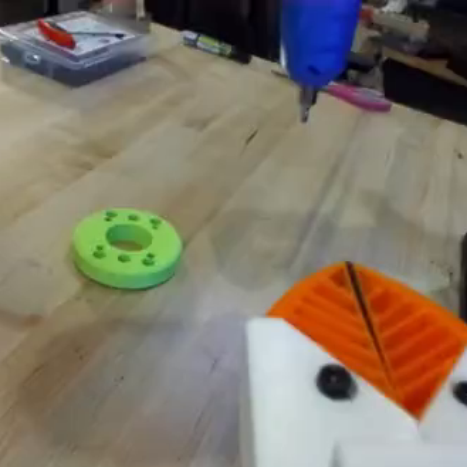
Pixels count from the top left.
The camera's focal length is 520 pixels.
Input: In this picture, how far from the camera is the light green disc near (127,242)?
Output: 43.9 centimeters.
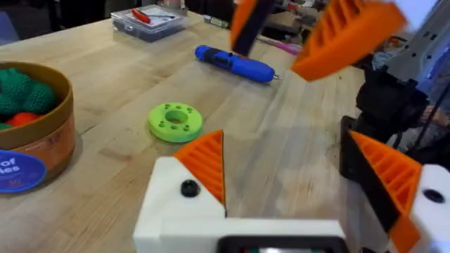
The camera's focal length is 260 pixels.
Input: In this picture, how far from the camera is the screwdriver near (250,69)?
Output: 61.4 centimeters.
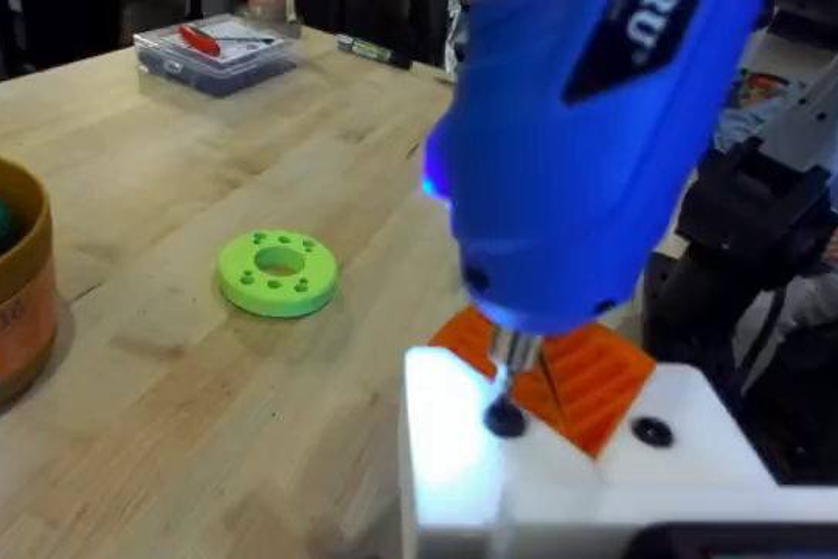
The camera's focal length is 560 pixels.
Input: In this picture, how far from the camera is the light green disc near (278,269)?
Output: 43.9 centimeters.
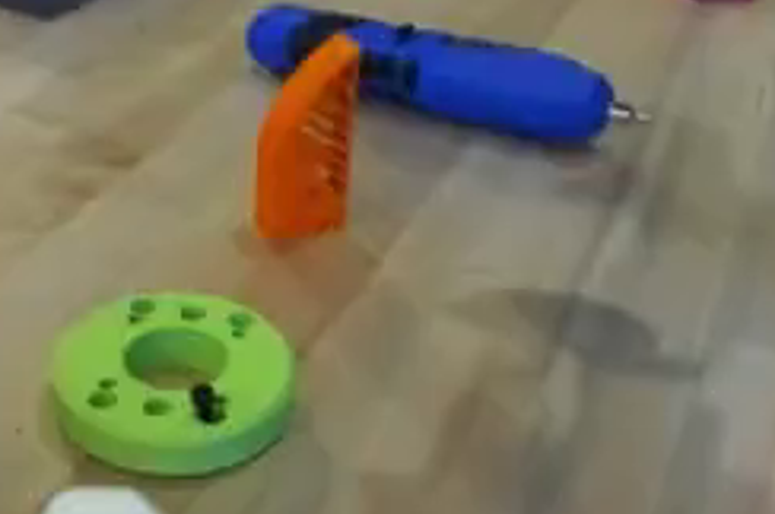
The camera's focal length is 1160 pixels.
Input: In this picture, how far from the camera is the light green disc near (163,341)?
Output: 44.3 centimeters.
